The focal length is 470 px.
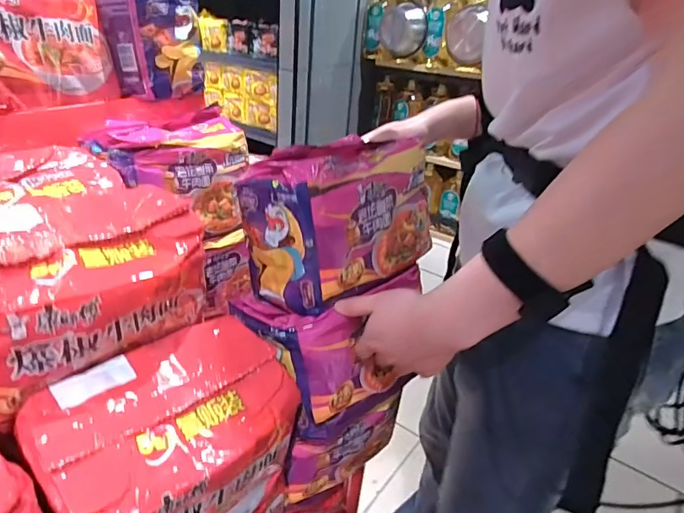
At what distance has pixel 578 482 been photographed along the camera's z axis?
0.46 metres

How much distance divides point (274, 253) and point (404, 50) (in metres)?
2.35

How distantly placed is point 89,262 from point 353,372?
278 millimetres

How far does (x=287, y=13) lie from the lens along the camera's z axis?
2.25 meters

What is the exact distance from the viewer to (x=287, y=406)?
0.42m

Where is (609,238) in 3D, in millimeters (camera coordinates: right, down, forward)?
(175, -12, 320)

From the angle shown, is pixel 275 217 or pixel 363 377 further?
pixel 363 377

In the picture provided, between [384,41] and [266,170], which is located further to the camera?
[384,41]

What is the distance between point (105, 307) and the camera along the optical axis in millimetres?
343

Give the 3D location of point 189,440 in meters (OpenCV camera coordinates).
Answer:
(-0.121, 0.146, 0.367)

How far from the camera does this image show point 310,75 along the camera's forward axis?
8.021 ft

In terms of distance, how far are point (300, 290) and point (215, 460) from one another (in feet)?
0.55

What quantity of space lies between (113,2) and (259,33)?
218.3 centimetres

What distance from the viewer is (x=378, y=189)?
0.47m

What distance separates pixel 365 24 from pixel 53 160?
2.48 meters

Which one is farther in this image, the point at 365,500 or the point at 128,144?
the point at 365,500

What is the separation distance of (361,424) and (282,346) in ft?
0.58

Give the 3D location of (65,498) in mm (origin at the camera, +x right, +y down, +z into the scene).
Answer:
(-185, 161, 305)

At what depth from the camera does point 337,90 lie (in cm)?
267.5

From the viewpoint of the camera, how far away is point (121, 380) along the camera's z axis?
14.90 inches

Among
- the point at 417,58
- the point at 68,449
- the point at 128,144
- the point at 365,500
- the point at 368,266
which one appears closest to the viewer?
the point at 68,449

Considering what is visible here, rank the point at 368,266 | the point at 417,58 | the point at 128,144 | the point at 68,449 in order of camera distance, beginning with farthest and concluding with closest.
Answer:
1. the point at 417,58
2. the point at 128,144
3. the point at 368,266
4. the point at 68,449

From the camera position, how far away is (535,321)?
0.48 m
